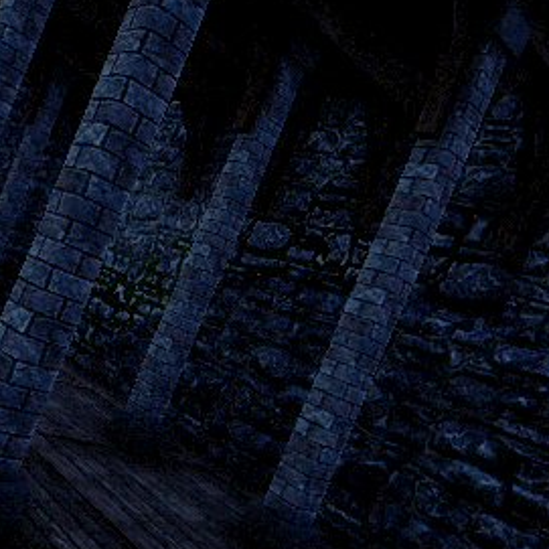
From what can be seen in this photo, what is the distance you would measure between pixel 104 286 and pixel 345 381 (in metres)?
8.41

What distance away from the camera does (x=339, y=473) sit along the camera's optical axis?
318 inches

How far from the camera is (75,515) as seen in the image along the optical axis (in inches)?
189

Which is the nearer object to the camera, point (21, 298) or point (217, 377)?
point (21, 298)

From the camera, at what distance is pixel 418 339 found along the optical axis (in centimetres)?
831

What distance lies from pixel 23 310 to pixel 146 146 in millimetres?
1287

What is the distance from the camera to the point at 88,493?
5.33 metres

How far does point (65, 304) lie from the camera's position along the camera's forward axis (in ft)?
12.6

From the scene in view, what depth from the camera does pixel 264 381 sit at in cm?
946

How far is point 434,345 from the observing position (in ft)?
26.8

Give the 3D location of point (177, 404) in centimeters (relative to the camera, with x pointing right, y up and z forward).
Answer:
(-162, -213, 1037)

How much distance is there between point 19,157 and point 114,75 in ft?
30.2

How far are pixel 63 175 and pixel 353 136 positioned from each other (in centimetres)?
725

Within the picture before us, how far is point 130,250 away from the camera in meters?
13.2

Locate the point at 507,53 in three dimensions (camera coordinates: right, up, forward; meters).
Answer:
(2.01, 1.98, 6.68)

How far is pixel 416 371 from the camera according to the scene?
8.15 m

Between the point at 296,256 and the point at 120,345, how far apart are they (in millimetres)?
4101

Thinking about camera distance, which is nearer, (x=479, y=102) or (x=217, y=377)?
(x=479, y=102)

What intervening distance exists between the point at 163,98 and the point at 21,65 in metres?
2.48

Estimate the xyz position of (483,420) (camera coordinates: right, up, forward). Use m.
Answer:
(2.11, -1.58, 7.48)

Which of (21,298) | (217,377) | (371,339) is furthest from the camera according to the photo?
(217,377)

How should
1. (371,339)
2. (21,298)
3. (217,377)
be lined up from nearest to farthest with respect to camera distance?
(21,298), (371,339), (217,377)
